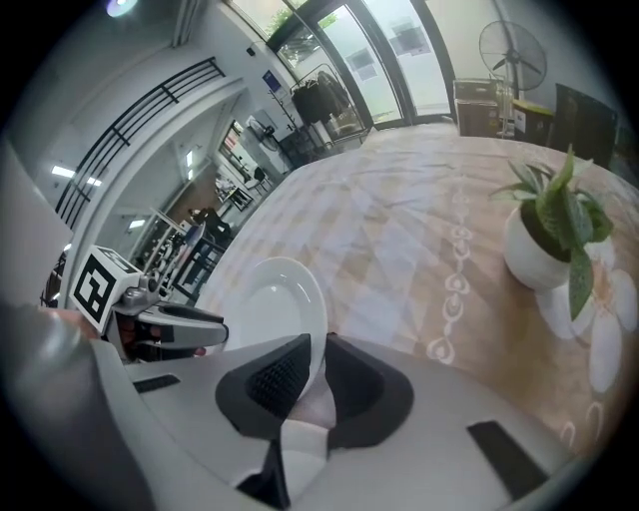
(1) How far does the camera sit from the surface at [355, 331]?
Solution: 11.2 cm
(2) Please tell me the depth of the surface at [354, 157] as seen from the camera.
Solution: 29.5 cm
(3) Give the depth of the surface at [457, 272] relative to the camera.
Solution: 9.3 cm
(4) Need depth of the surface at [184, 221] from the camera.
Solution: 428.6 cm
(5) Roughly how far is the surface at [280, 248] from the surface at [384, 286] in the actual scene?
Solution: 17.1 cm
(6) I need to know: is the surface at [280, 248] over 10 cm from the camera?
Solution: Yes
